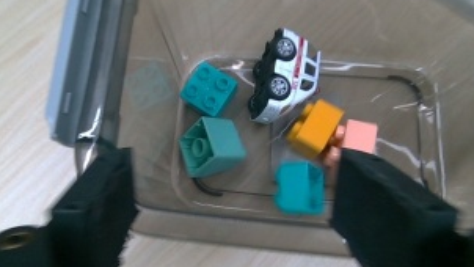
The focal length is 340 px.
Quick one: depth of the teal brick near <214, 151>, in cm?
Its depth is about 22.8 cm.

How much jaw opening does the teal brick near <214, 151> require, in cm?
Just about 4.3 cm.

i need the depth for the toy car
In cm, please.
Roughly 22.4 cm from the viewpoint.

